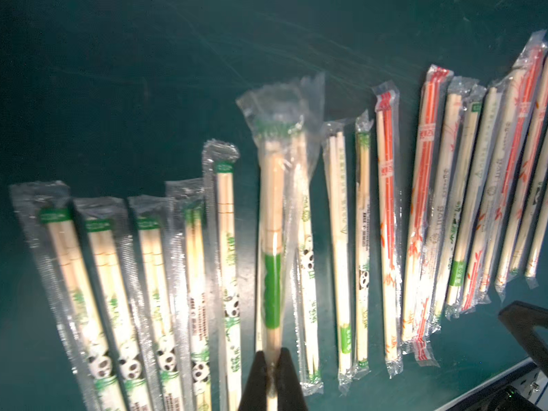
Of the spot at (224, 320) and the spot at (472, 122), the one nearer the lens is the spot at (224, 320).
Between the spot at (330, 303) and the spot at (7, 16), the one more in the foreground is the spot at (7, 16).
Measured in 3D, the distance from the spot at (7, 16) to the spot at (386, 230) is 24.7 cm.
